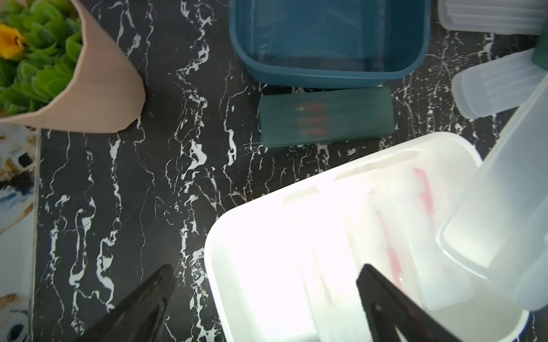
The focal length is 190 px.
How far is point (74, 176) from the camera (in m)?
0.286
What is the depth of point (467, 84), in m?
0.291
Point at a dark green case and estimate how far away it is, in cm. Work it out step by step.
Location: (326, 117)
Edges: (260, 122), (393, 111)
Size in the image = √((393 − 260)² + (122 − 111)²) = 133 px
Actual size ≈ 19.4 cm
Distance from the camera = focal length × actual size ÷ size in the image = 190 × 19.4 ÷ 133 = 27.7 cm
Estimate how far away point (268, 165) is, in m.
0.295
